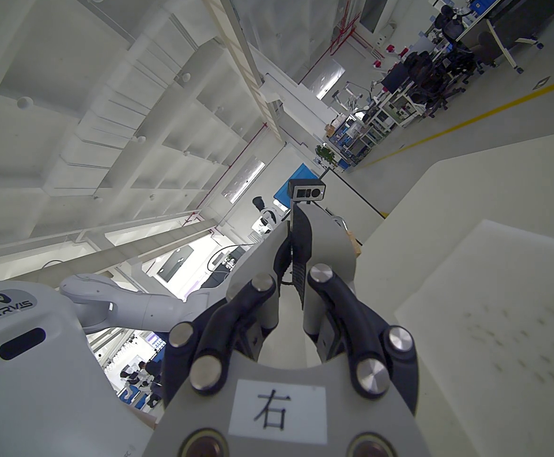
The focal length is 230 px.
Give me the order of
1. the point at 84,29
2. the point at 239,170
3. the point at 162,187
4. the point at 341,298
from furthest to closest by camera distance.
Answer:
the point at 239,170, the point at 162,187, the point at 84,29, the point at 341,298

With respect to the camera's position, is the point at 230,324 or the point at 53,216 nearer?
the point at 230,324

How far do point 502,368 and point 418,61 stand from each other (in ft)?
16.282

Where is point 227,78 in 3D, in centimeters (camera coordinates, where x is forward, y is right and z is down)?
(447.4, -99.5, -311.7)

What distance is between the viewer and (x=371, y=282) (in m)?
0.539

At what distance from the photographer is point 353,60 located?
593.3 cm

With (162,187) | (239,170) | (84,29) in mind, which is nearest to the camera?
(84,29)

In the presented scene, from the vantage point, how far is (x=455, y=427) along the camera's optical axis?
0.716 ft

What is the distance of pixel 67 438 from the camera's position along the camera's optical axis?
258 millimetres

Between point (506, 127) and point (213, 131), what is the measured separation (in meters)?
5.164

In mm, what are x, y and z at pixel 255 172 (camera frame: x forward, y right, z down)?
(6424, -564, -1642)

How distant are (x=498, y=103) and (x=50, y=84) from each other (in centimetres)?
470.9

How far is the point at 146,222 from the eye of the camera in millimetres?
5300

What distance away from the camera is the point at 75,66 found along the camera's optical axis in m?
2.207

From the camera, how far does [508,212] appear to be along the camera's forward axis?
319mm

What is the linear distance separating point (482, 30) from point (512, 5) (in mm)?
466

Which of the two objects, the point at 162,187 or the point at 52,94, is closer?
the point at 52,94

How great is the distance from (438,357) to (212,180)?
6.766 m

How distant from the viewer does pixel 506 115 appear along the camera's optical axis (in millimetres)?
1847

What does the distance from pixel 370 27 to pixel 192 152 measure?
5727 mm

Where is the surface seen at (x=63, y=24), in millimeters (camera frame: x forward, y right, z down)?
(1828, -2043, -1932)

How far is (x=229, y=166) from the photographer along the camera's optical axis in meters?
6.536
